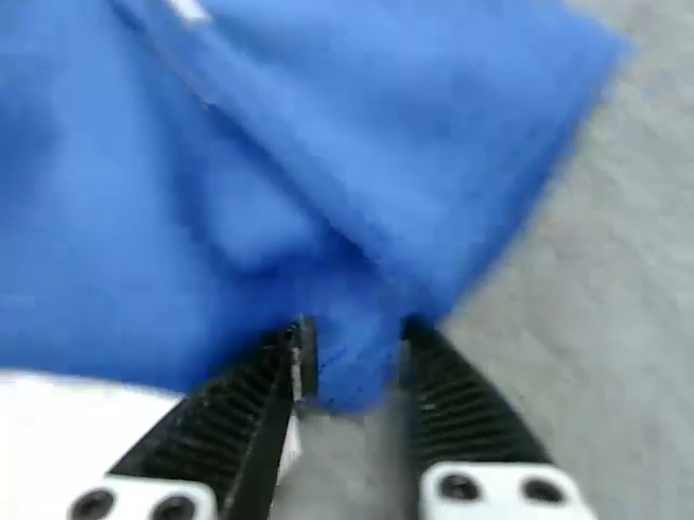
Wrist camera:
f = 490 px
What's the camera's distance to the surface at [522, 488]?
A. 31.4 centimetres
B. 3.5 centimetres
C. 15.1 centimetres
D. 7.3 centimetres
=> D. 7.3 centimetres
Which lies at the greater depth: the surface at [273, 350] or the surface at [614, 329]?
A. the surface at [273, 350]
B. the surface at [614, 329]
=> B. the surface at [614, 329]
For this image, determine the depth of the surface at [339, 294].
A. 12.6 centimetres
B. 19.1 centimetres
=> A. 12.6 centimetres
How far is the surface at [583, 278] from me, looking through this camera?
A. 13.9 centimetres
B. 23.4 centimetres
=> A. 13.9 centimetres
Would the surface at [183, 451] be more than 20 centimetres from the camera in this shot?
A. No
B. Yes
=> A. No
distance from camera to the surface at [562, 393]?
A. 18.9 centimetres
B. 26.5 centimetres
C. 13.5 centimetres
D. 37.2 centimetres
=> C. 13.5 centimetres
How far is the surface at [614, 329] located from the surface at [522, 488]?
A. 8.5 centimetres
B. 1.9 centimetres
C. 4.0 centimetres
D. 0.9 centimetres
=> A. 8.5 centimetres
